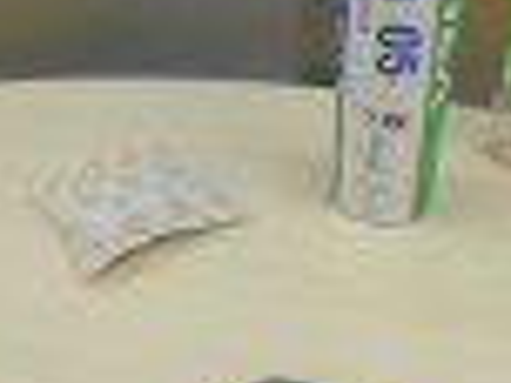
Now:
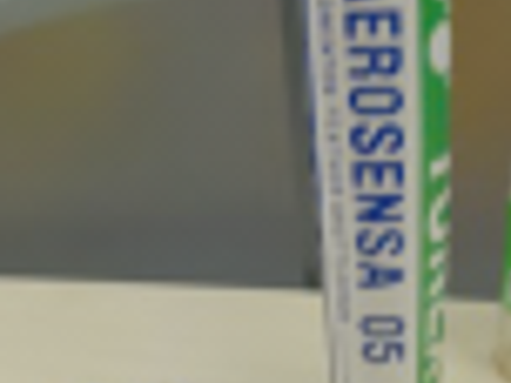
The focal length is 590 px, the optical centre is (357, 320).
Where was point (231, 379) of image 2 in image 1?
[226, 143]
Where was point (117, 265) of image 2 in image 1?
[107, 78]
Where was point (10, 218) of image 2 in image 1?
[4, 35]
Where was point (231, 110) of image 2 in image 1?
out of view
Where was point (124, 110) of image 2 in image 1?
out of view
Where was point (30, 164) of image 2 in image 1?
out of view
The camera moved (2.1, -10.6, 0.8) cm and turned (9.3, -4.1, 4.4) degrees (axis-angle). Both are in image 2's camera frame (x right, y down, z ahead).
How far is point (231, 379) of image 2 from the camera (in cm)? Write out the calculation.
Same point in image 1: (226, 143)
Lens distortion: too large to triangulate
Depth by eye ~ 45.9 cm
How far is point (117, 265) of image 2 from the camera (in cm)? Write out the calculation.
Same point in image 1: (107, 78)
Lens distortion: too large to triangulate
Depth by eye ~ 72.9 cm
